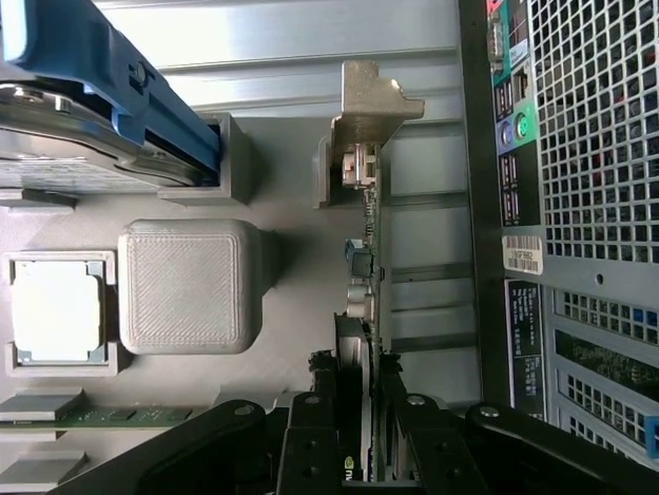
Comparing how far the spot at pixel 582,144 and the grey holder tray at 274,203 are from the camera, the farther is the grey holder tray at 274,203.
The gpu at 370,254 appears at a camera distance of 5.8 inches.
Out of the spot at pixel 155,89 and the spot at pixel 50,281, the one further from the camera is the spot at pixel 50,281.
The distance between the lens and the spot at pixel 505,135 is 8.1 inches.
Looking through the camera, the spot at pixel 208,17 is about 9.0 inches away.
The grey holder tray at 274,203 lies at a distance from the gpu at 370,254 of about 3.7 inches.
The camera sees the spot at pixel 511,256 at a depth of 8.1 inches.
